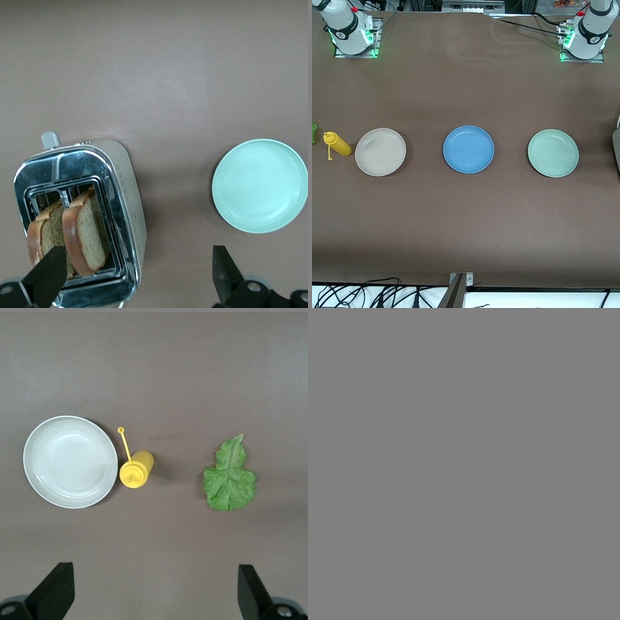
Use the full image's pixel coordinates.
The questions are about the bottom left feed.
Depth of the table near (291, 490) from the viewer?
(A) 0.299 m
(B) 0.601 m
(B)

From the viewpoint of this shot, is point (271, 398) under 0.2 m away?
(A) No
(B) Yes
(A)

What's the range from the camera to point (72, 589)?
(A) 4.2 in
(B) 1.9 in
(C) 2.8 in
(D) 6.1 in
(D)

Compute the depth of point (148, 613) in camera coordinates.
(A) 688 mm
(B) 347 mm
(A)

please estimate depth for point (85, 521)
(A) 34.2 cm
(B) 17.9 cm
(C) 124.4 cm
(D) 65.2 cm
(D)

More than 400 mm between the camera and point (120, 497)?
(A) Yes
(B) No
(A)

